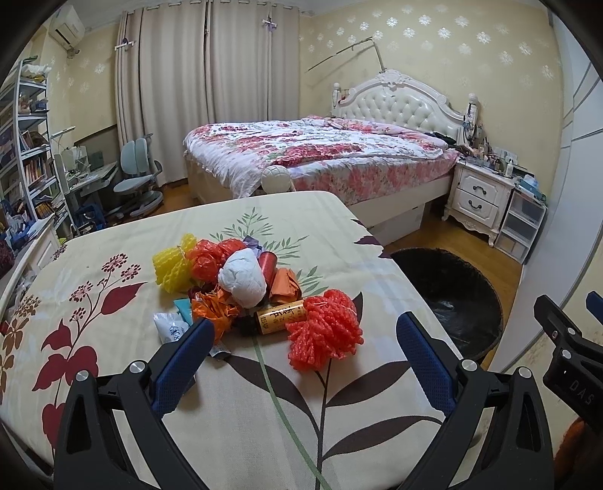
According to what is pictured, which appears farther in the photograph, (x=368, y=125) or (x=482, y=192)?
(x=368, y=125)

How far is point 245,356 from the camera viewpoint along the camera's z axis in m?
0.197

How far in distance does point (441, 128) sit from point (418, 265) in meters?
2.062

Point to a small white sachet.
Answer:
(170, 328)

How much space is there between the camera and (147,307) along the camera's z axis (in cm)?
23.7

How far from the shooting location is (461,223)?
1.625 meters

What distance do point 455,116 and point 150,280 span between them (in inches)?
97.22

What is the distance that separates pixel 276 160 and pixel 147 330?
67.6 centimetres

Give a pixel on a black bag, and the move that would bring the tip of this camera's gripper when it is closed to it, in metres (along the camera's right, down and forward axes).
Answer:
(452, 302), offset (0.338, 0.075, 0.305)

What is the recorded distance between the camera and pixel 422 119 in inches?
71.72

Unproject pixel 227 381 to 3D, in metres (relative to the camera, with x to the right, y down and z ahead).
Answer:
(-0.066, 0.113, 0.174)

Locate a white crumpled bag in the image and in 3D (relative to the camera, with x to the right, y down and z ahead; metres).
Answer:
[241,277], at (-0.055, 0.022, 0.202)

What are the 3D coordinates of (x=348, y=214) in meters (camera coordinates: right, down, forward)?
(0.087, -0.075, 0.437)

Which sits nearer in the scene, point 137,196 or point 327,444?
point 327,444

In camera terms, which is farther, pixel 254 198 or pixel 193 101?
pixel 193 101

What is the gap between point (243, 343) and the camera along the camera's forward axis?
208 millimetres

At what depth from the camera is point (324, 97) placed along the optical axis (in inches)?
110.65

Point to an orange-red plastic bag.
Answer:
[207,260]

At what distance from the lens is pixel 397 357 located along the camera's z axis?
0.643 ft

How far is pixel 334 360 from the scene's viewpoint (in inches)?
7.71

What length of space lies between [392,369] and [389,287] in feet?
0.377
